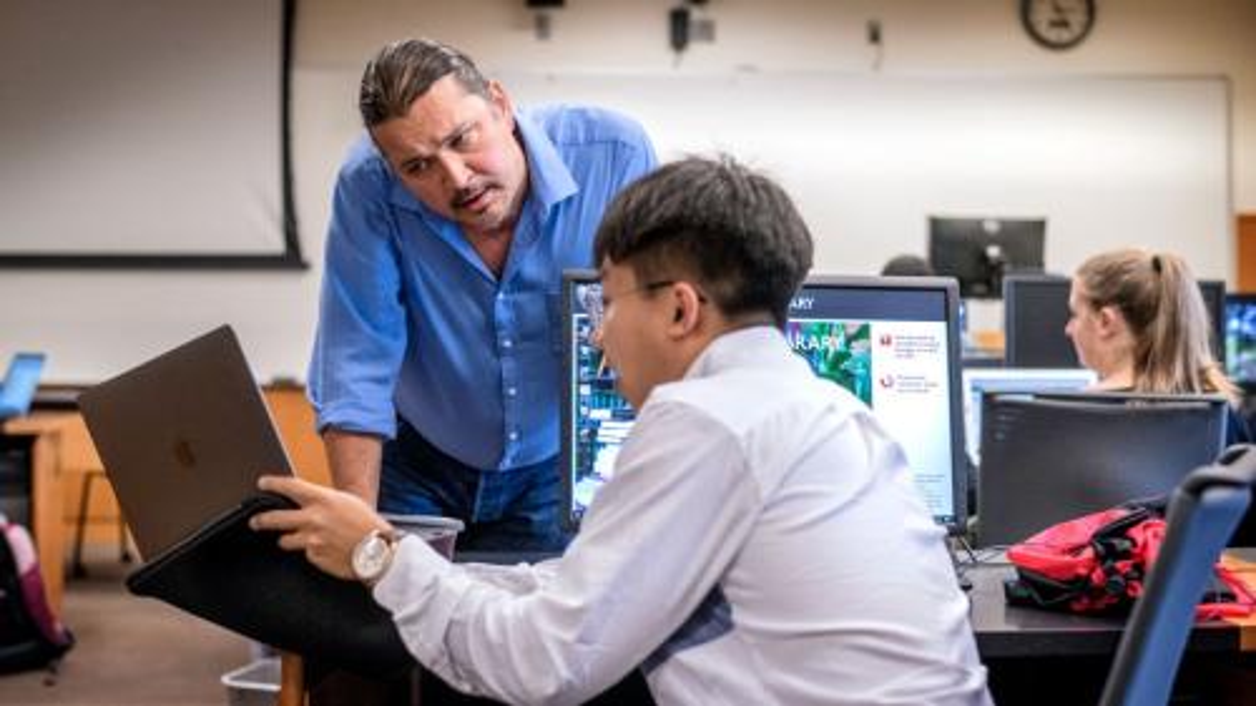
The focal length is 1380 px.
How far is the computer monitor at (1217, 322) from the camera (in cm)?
360.1
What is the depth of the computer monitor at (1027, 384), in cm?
273.2
